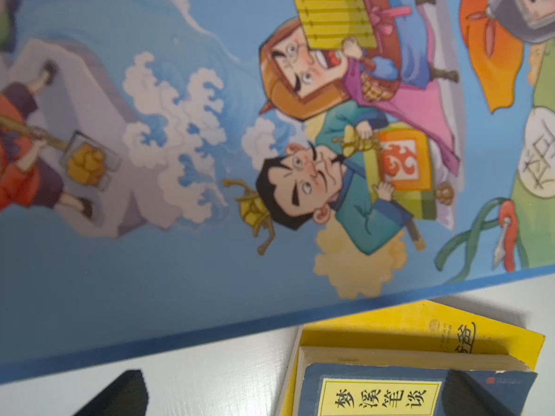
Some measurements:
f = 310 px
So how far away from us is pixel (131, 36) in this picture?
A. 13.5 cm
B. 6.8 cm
B

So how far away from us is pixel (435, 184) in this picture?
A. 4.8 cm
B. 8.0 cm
B

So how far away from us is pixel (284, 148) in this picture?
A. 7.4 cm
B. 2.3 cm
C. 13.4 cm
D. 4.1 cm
A

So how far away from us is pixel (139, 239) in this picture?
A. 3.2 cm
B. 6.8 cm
B

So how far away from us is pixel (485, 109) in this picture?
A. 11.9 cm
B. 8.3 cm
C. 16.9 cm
B

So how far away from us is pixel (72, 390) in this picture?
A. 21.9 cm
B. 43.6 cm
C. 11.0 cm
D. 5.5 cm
A

